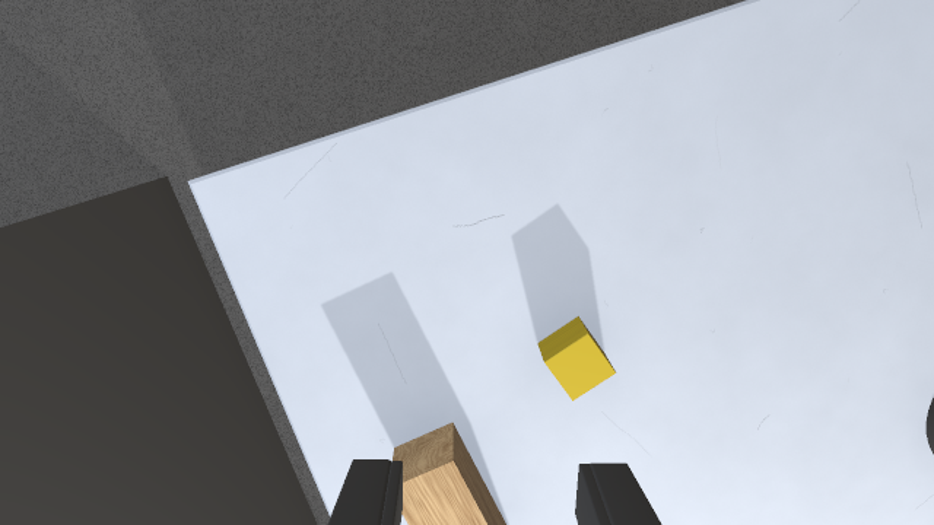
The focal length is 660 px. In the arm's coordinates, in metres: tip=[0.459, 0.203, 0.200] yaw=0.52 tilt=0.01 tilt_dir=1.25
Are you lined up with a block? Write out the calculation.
Block: at (444, 481)
Where the gripper would land: (464, 247)
Offset right in the image ≈ -0.009 m
Offset up in the image ≈ -0.122 m
Image right, in the arm's axes = (cos(yaw), sin(yaw)) = (cos(0.52), sin(0.52)) = (0.868, 0.497)
Image up, in the arm's axes = (-sin(yaw), cos(yaw)) = (-0.497, 0.868)
Move = offset right · image right + offset up · image up = -0.009 · (0.868, 0.497) + (-0.122) · (-0.497, 0.868) = (0.053, -0.110) m
Goal = tip + move = (0.459, 0.203) + (0.053, -0.110) = (0.512, 0.093) m
Distance to move = √(0.053² + (-0.110)²) = 0.122 m
Lined up (within 0.02 m)? 0.122 ≥ 0.02, so no
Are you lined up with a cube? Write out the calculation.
Cube: at (575, 358)
Where the gripper would land: (464, 247)
Offset right in the image ≈ 0.061 m
Offset up in the image ≈ -0.054 m
Image right, in the arm's axes = (cos(yaw), sin(yaw)) = (cos(0.52), sin(0.52)) = (0.868, 0.497)
Image up, in the arm's axes = (-sin(yaw), cos(yaw)) = (-0.497, 0.868)
Move = offset right · image right + offset up · image up = 0.061 · (0.868, 0.497) + (-0.054) · (-0.497, 0.868) = (0.080, -0.017) m
Goal = tip + move = (0.459, 0.203) + (0.080, -0.017) = (0.539, 0.186) m
Distance to move = √(0.080² + (-0.017)²) = 0.082 m
Lined up (within 0.02 m)? 0.082 ≥ 0.02, so no
